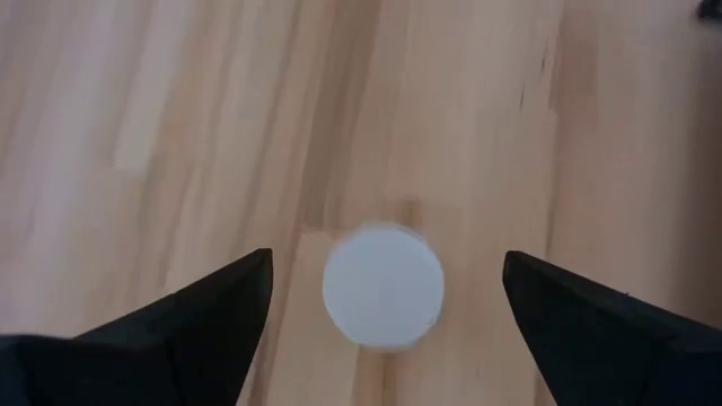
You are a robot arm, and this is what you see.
> closest to cam between the point at 540,285 and the point at 97,170? Tell me briefly.
I'd say the point at 540,285.
> How far is the point at 648,158 from where the picture was taken, in inches? A rough figure will do. Tell me briefly.
About 8 inches from the camera.
> Length of the straight line joining the point at 540,285 and the point at 97,170, in inches? A rough figure will do. Tell me briefly.
Estimated: 10 inches.
